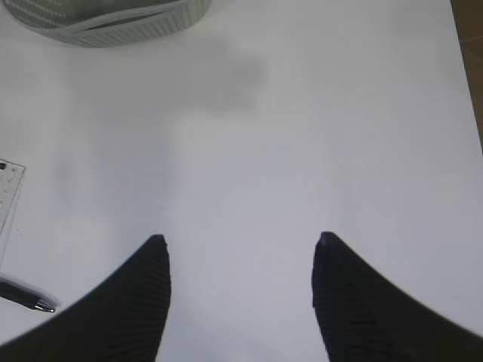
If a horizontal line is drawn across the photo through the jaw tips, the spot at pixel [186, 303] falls below it.
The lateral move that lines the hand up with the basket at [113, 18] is 3.0 inches left.
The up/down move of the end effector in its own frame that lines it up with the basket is 2.4 inches up.
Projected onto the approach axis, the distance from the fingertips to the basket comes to 6.0 inches.
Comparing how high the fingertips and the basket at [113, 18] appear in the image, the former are lower.
